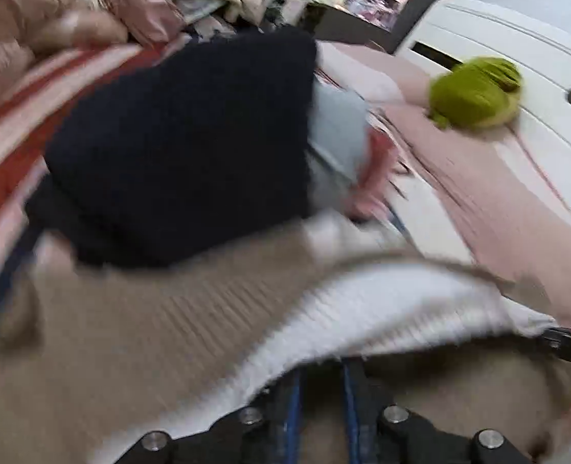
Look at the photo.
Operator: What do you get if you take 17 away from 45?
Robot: 28
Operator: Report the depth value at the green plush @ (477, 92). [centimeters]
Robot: 59.9
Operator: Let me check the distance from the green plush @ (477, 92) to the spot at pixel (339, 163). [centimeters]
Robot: 58.0
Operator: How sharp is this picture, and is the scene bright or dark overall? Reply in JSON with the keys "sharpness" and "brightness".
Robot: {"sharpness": "blurry", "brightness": "bright"}
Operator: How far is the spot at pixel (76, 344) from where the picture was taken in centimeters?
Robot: 12.8
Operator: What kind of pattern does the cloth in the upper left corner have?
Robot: It has red and whitish stripes.
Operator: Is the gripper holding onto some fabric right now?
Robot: Yes, a brown and white piece of fabric is draped over and between the gripper's parts.
